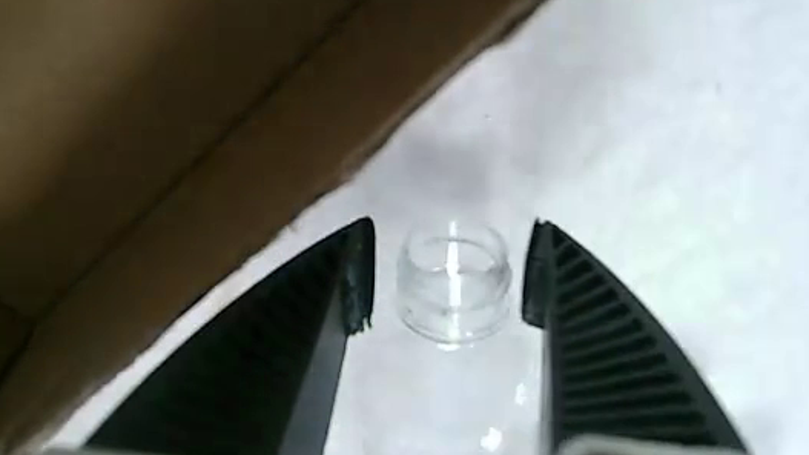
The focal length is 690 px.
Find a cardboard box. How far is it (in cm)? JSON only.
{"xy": [188, 9], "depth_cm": 11.6}
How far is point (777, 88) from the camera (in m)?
0.119
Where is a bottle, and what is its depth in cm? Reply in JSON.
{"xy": [447, 401], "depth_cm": 15.2}
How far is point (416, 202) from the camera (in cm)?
13.1
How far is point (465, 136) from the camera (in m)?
0.125
